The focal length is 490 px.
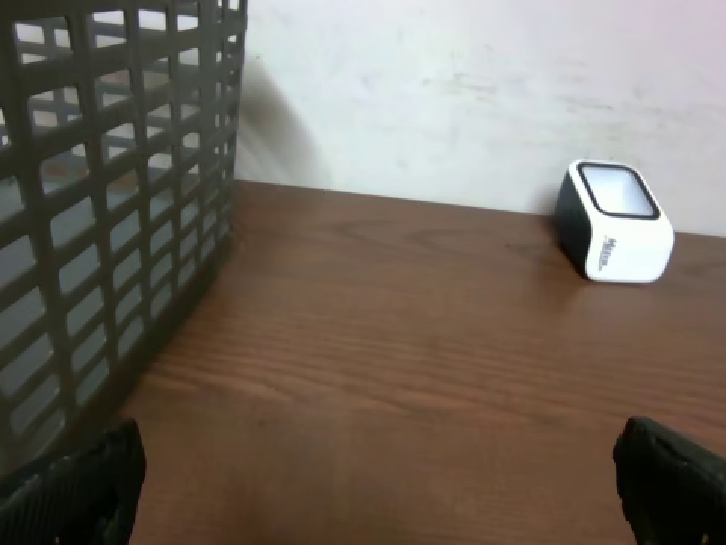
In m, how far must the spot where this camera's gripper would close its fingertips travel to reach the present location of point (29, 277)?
0.156

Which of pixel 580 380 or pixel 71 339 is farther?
pixel 580 380

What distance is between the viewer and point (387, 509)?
0.857 feet

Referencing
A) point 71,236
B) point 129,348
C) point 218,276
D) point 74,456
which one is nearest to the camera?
point 74,456

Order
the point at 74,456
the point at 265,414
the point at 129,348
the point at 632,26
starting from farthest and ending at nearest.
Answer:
the point at 632,26 > the point at 265,414 > the point at 129,348 > the point at 74,456

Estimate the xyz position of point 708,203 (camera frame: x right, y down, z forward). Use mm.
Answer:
(418, -83, 579)

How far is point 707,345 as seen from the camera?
42.0 cm

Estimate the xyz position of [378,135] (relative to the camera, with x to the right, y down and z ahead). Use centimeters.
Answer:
(1.8, -15.5, 55.7)

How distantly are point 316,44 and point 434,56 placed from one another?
0.124 meters

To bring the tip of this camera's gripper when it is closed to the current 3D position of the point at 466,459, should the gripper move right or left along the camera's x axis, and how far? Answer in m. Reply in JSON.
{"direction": "right", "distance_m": 0.061}

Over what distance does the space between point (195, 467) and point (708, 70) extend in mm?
603

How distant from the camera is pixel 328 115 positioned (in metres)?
0.548

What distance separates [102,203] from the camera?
218 mm

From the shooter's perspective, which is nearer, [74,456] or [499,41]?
[74,456]

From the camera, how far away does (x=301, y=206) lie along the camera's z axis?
1.800 ft

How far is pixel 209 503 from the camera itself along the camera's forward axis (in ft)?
0.836

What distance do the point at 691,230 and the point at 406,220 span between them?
0.367m

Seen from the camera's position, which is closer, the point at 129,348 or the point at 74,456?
the point at 74,456

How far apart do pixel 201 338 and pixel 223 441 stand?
0.093m

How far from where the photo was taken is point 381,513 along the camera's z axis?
0.850 feet

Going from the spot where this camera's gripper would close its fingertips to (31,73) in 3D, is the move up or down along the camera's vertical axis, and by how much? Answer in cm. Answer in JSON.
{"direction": "up", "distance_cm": 9.9}

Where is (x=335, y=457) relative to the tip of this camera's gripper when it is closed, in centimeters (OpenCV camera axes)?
(-1.8, 7.4, 18.9)

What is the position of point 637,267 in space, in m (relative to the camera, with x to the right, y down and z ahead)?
(0.265, -0.005, 0.466)

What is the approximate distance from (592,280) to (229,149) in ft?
1.184

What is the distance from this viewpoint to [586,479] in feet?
0.951

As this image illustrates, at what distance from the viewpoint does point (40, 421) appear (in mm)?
214

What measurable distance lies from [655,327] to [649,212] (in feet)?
0.375
